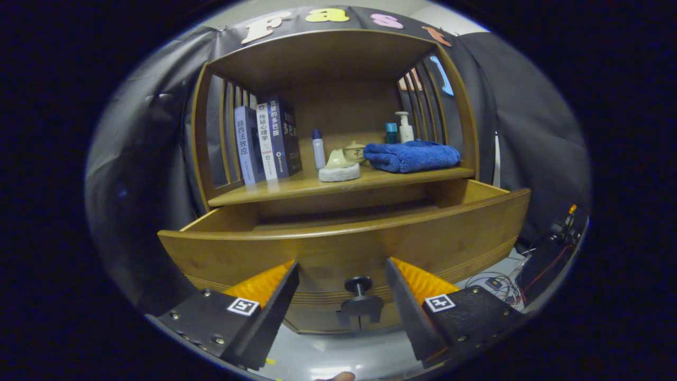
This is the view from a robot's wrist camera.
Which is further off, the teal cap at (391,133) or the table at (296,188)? the teal cap
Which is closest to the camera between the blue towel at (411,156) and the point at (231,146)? the blue towel at (411,156)
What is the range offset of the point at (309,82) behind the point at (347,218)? 6.5cm
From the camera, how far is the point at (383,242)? 14.1cm
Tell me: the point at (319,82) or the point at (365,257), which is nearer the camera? the point at (365,257)
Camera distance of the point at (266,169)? 43.8cm
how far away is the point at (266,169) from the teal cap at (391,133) 39.3cm
